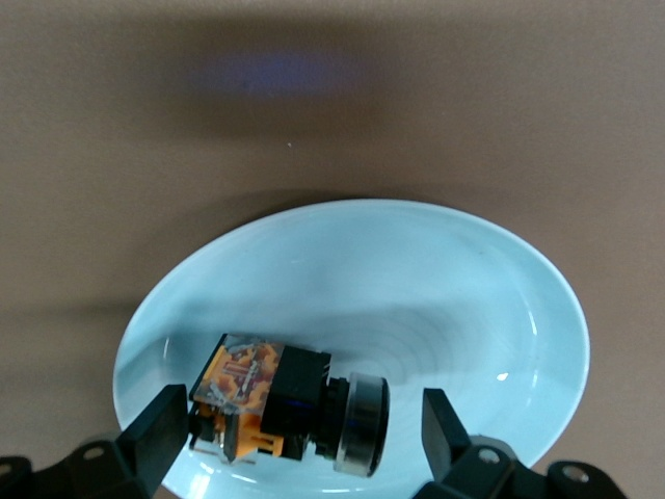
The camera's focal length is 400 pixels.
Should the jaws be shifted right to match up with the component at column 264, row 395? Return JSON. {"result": false}
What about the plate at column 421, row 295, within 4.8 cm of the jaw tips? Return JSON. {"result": false}
